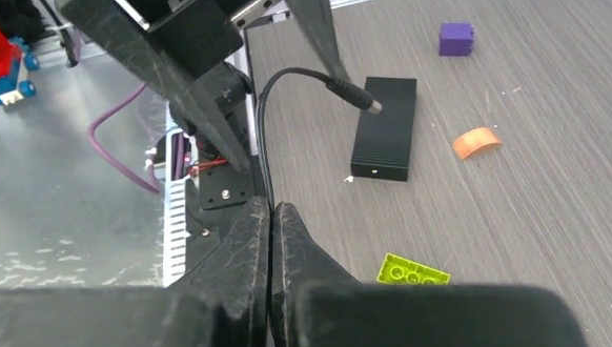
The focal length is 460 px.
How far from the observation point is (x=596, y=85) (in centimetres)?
57.3

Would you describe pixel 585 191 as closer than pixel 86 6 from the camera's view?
No

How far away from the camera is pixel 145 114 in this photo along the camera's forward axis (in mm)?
657

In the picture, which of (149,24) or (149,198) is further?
(149,198)

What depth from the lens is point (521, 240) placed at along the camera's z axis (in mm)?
483

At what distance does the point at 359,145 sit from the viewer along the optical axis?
545 millimetres

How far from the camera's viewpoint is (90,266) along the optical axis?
53.3cm

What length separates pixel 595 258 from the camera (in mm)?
464

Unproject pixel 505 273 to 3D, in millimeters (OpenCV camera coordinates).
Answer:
(198, 100, 468)

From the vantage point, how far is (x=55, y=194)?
23.65 inches

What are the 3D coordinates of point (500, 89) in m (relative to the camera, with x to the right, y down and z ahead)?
(0.248, -0.108, 0.591)

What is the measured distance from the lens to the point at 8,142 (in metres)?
0.670

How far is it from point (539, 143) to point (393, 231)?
0.205 meters

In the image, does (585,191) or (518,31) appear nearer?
(585,191)

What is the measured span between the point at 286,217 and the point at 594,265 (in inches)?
17.66

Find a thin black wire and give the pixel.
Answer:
[262,139]

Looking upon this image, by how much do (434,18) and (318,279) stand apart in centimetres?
67.3

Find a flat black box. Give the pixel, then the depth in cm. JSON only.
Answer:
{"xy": [386, 142], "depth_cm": 54.2}
